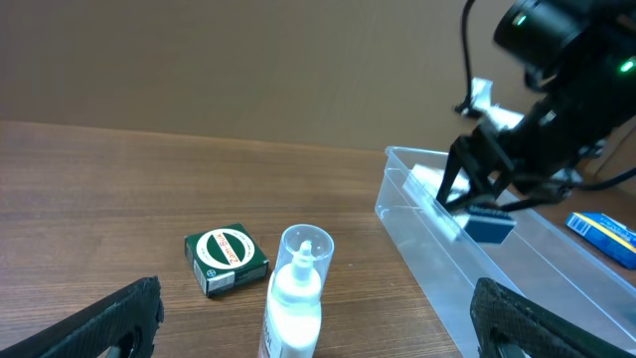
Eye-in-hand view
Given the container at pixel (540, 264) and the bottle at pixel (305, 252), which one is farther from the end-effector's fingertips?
the container
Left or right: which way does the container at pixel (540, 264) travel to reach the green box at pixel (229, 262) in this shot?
left
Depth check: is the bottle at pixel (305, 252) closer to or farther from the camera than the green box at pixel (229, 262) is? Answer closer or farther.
closer
